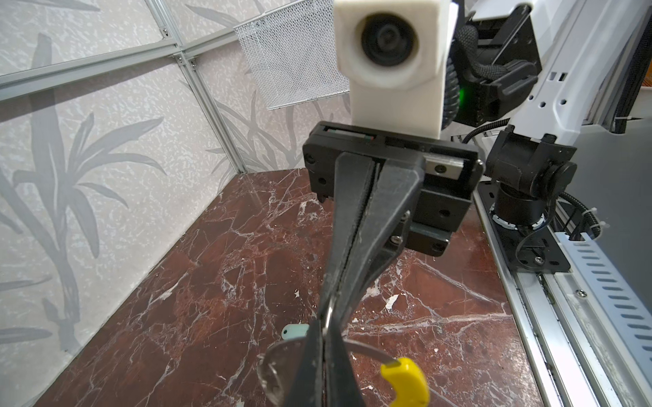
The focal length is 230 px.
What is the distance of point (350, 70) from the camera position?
0.094 metres

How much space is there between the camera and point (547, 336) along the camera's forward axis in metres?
0.271

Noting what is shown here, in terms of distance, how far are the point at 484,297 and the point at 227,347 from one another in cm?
39.0

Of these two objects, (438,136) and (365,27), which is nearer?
(365,27)

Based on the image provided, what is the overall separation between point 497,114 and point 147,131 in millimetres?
734

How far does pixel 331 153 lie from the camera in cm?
13.7

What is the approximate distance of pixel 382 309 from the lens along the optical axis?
1.124ft

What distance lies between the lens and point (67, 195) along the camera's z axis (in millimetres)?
450

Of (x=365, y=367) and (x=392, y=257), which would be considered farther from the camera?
(x=365, y=367)

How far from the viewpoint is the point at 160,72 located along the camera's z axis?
62.7 centimetres

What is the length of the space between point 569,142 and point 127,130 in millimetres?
834

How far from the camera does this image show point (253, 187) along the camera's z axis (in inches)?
28.51

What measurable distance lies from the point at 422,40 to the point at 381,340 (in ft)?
1.083

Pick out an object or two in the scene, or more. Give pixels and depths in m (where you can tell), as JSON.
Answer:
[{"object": "counter", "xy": [211, 282], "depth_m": 0.471}, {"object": "keyring", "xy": [367, 348]}]

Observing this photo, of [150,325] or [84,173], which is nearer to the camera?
[150,325]

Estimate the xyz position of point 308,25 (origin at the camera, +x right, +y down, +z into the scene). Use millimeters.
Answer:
(-38, -384, 530)

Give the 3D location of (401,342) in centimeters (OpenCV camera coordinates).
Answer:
(10.2, 17.5, 30.4)

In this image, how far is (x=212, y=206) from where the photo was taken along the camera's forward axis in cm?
70.3
